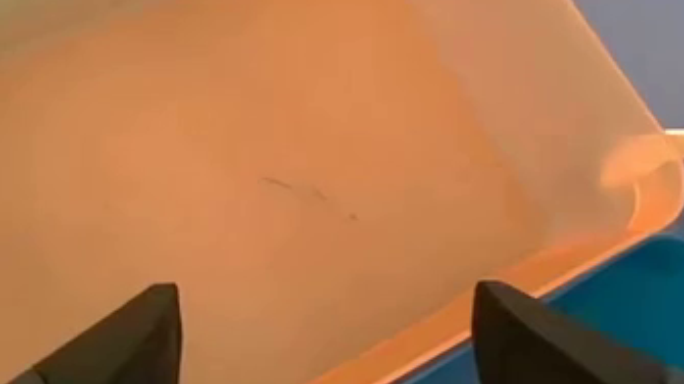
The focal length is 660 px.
[request] What's the range from the camera to the spot at pixel (493, 233) in inches?
[reply] 10.4
[request] For the spot at pixel (303, 215) and the spot at pixel (576, 333), whose distance to the camera is larger?
[reply] spot at pixel (303, 215)
[request] How far does the spot at pixel (568, 137) lie from the point of view of this shot in inches?
[reply] 9.7
[request] Could you work out the distance between the spot at pixel (303, 215) and the spot at pixel (568, 137) in inches?
[reply] 4.0
[request] Give the depth of the spot at pixel (303, 284) relative to the camera. I need it in inches.
[reply] 9.6
[request] How much distance separates the camera from the spot at pixel (533, 366) in inches?
[reply] 3.5
[request] How far back from the lens is the spot at pixel (43, 125) in inches?
[reply] 9.5
